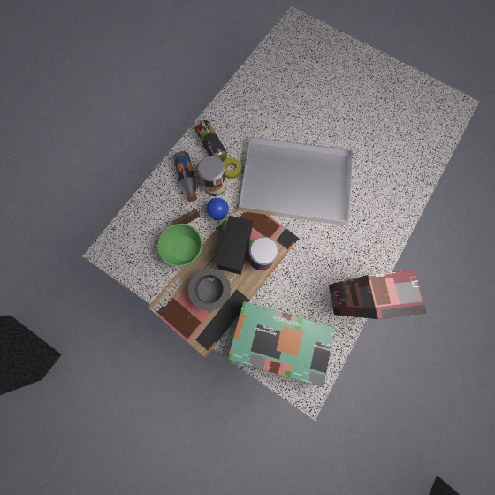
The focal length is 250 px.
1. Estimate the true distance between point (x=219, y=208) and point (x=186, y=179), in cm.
14.0 cm
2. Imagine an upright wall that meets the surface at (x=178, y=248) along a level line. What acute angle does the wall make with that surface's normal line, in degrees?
0°
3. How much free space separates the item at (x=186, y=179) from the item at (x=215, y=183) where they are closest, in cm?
1.6 cm
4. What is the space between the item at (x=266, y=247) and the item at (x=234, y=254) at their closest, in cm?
0.8 cm
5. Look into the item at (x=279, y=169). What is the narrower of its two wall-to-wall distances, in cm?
23.6 cm
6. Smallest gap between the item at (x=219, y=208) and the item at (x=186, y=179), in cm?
4.2 cm
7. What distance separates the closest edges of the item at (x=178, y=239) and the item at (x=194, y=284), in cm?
3.0 cm
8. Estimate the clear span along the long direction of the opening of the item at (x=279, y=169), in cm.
32.3 cm
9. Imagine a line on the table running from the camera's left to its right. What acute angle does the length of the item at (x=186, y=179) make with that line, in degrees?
74°
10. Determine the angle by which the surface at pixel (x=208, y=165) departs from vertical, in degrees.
90°
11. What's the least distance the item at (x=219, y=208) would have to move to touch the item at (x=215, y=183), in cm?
2.2 cm
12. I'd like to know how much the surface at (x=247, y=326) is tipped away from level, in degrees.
0°
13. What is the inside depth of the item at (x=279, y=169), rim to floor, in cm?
2.8 cm
